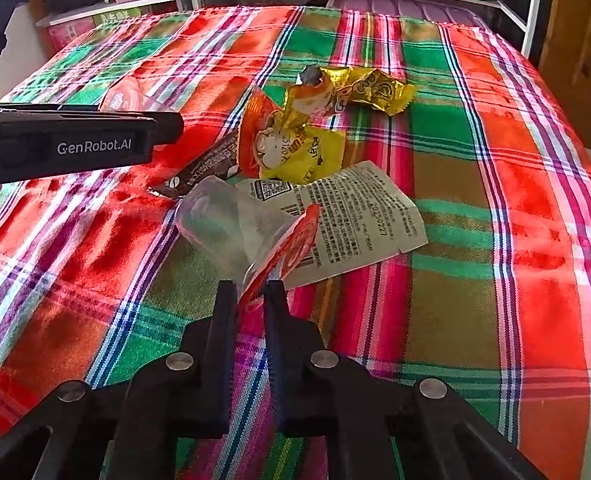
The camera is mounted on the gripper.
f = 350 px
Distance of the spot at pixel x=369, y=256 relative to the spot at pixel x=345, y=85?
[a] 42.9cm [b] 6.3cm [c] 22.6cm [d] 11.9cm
d
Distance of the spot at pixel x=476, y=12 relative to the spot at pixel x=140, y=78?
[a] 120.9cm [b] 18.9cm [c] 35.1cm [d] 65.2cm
a
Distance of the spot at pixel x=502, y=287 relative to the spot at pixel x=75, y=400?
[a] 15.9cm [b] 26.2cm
a
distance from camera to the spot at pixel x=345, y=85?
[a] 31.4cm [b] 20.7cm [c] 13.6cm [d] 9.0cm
b
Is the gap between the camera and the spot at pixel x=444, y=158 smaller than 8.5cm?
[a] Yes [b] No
b
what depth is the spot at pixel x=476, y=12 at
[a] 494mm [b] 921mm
b
